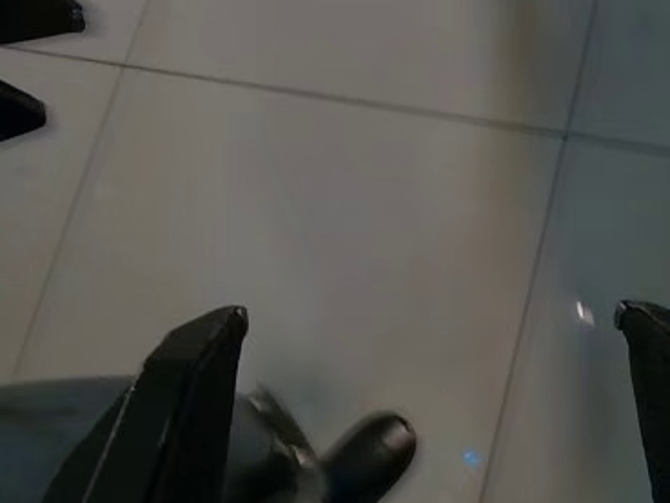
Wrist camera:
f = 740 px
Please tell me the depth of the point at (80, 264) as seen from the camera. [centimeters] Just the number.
86.6
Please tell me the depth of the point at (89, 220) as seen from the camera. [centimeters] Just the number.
87.4
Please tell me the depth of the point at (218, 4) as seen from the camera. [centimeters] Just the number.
87.3
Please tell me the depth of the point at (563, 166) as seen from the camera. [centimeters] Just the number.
72.3
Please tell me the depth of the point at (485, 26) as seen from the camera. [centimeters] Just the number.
79.7
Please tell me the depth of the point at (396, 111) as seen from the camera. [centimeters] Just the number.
80.1
